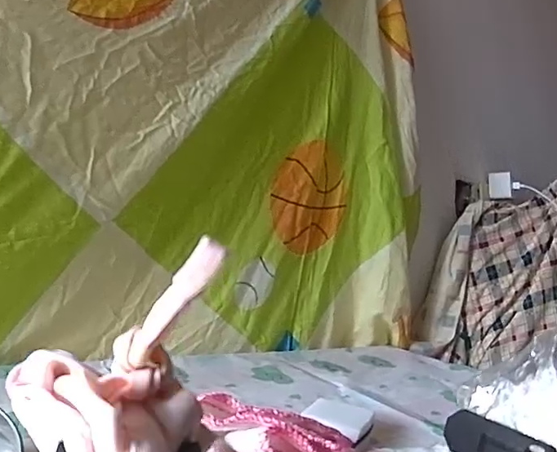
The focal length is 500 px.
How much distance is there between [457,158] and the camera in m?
0.950

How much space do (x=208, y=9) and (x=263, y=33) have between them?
0.084 meters

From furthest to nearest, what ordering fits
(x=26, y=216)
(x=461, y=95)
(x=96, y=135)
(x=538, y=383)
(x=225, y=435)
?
(x=461, y=95)
(x=96, y=135)
(x=26, y=216)
(x=225, y=435)
(x=538, y=383)

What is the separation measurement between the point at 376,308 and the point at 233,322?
24.2cm

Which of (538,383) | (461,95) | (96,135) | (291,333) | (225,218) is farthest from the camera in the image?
(461,95)

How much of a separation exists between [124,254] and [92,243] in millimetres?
44

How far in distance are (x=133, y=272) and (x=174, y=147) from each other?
6.18 inches

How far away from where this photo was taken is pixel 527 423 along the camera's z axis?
0.591 feet

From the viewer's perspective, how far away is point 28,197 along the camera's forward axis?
0.474 metres

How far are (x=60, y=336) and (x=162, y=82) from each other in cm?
32.3

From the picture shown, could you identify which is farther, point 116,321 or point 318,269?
point 318,269

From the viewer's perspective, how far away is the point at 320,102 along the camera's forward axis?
720 millimetres

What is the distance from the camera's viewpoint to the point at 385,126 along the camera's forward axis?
0.768 metres

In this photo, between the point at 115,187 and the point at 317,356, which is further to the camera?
the point at 317,356

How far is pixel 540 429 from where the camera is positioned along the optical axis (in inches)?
6.93

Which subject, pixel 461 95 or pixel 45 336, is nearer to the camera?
pixel 45 336

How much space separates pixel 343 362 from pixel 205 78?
1.342 feet

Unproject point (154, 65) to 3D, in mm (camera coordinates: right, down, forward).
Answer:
(-133, -193, 559)

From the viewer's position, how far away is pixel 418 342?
831 millimetres

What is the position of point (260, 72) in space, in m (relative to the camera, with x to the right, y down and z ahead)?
(-0.013, -0.204, 0.646)

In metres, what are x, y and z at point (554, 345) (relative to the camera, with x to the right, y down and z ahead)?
(0.125, 0.042, 0.191)

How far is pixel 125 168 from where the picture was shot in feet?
1.774

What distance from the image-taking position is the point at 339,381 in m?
0.567
